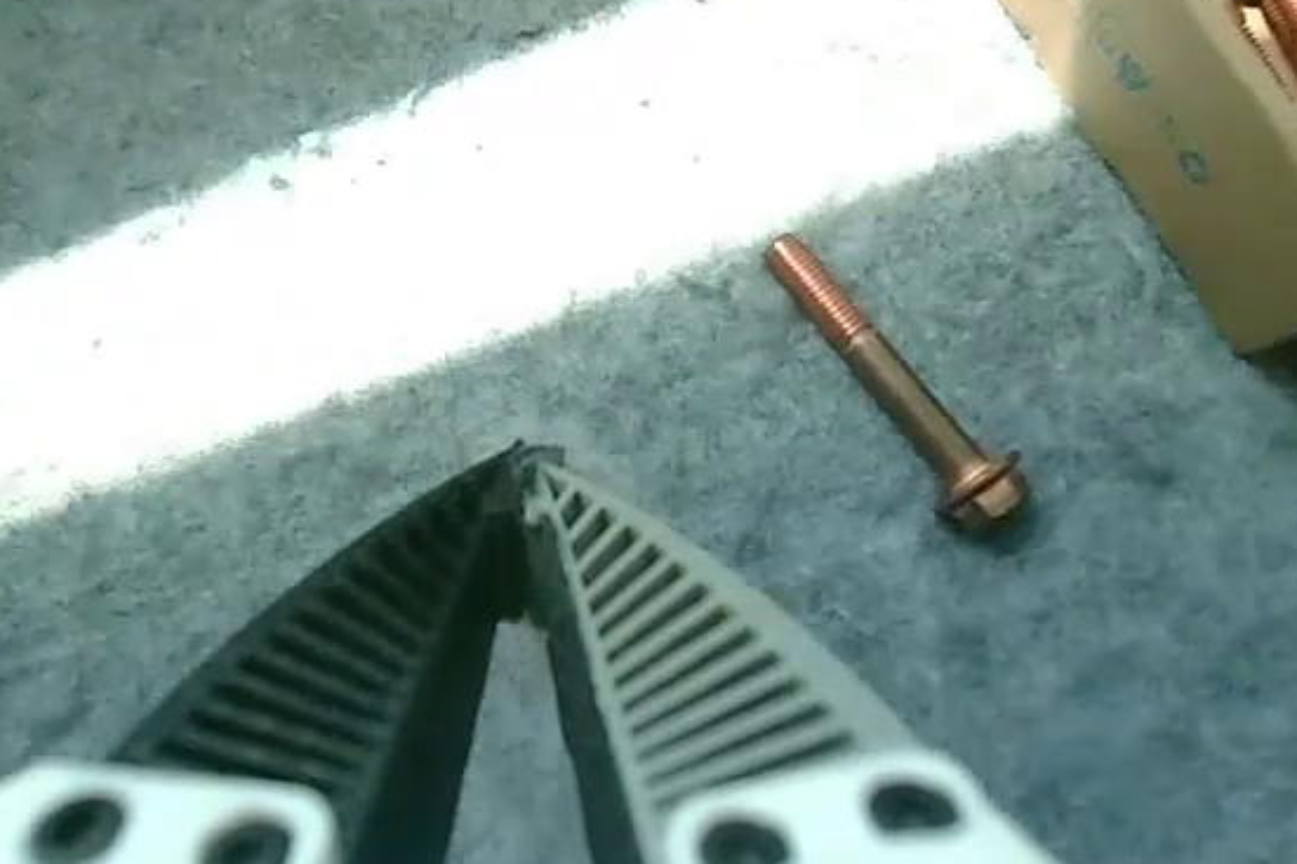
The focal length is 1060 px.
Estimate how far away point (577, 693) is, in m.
0.10
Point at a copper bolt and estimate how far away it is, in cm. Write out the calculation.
Position in the image: (985, 486)
Opposite edges: (797, 305), (1012, 517)
Size in the image = sqrt((1012 - 797)^2 + (517 - 305)^2) = 302 px
Real size ≈ 6.1 cm
Depth = focal length * real size / size in the image = 1060 * 6.1 / 302 = 21.4 cm
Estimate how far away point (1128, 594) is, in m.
0.22
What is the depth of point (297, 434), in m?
0.24
